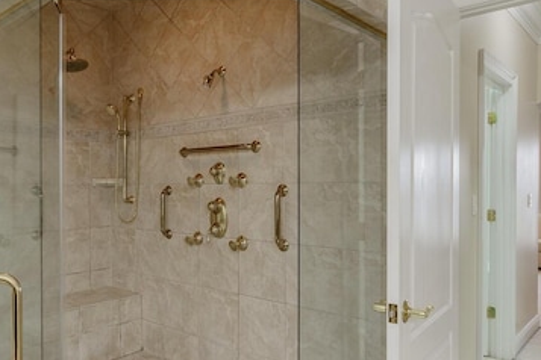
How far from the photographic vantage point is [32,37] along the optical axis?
136 centimetres

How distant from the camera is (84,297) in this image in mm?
3295

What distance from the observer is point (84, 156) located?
3.55 metres

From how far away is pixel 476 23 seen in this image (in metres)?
3.20

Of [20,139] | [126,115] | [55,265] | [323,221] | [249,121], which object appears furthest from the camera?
[126,115]

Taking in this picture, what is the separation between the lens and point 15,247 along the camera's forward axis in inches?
46.7

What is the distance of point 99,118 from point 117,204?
2.36 ft

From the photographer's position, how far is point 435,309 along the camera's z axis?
1868 millimetres

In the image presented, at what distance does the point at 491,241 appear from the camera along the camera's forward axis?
3.91 meters

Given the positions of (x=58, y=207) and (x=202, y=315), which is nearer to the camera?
(x=58, y=207)

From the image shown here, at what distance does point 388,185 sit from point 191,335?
210 centimetres

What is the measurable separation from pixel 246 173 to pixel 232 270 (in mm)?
624

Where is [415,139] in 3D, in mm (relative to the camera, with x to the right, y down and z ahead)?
(468, -128, 1665)

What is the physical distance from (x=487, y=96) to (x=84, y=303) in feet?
11.2

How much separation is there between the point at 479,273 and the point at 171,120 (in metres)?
2.23

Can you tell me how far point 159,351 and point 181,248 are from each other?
2.66ft

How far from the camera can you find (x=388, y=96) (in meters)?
1.55

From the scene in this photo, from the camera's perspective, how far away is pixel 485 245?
3.91 m

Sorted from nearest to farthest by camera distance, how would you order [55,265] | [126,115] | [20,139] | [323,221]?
[20,139], [55,265], [323,221], [126,115]

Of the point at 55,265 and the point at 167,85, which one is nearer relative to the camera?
the point at 55,265

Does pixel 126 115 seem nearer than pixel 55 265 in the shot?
No

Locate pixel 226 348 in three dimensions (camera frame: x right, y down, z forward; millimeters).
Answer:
(-289, 1094, 2938)

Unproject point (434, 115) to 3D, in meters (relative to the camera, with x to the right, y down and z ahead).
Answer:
(0.59, -0.23, 1.87)
